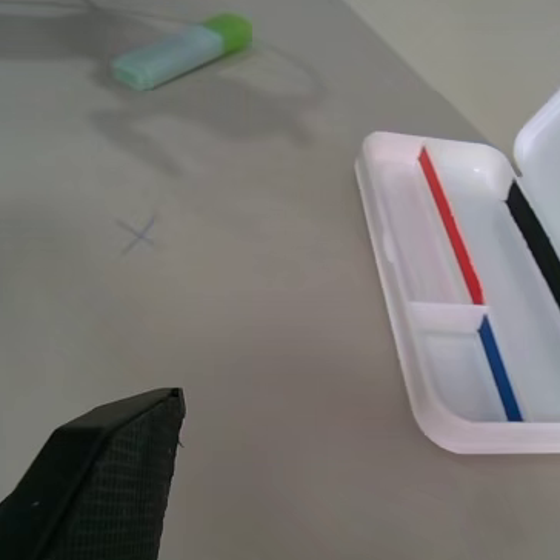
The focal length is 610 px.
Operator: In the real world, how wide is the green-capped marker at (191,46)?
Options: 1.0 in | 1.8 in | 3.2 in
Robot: 1.0 in
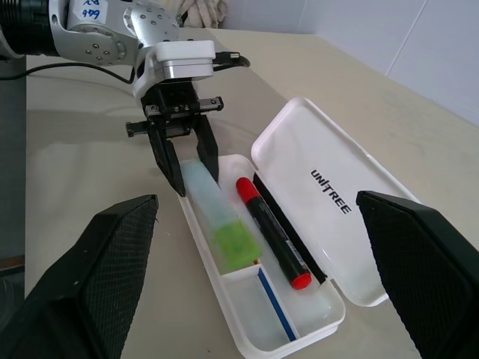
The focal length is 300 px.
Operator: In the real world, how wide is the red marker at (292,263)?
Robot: 0.7 in
